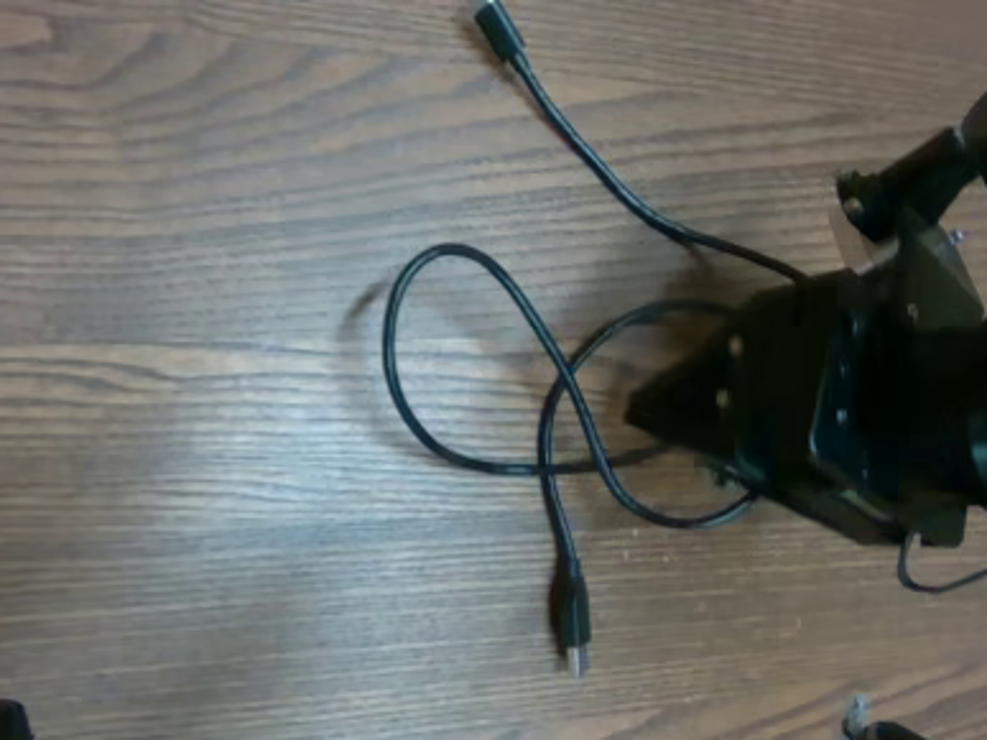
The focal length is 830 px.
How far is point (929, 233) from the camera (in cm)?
28.8
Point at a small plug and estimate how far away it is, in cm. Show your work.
Position in the image: (570, 598)
Edges: (567, 559), (577, 676)
Apparent size = √((577 - 567)² + (676 - 559)²) = 117 px
Actual size ≈ 5.1 cm
Distance = focal length · actual size / apparent size = 830 · 5.1 / 117 = 36.2 cm
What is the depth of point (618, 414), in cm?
37.0
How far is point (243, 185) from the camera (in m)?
0.33
